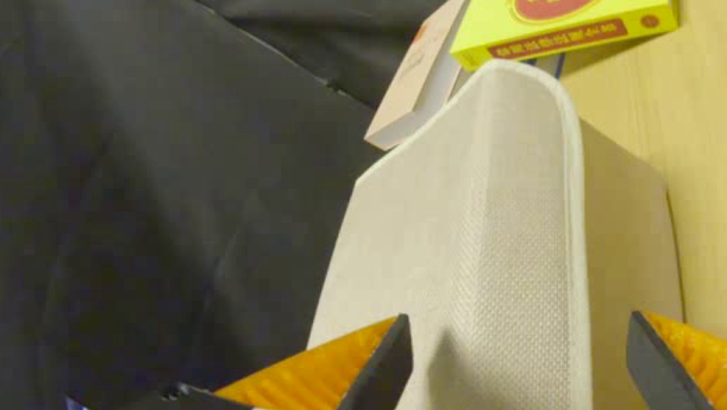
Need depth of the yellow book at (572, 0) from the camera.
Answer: Roughly 0.377 meters.
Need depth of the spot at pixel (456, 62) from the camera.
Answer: Roughly 0.536 meters.
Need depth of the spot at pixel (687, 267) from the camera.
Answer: Roughly 0.231 meters.
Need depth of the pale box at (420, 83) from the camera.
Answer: Roughly 0.555 meters.
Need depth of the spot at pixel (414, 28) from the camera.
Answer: Roughly 0.844 meters.
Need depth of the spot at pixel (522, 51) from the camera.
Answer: Roughly 0.438 meters.
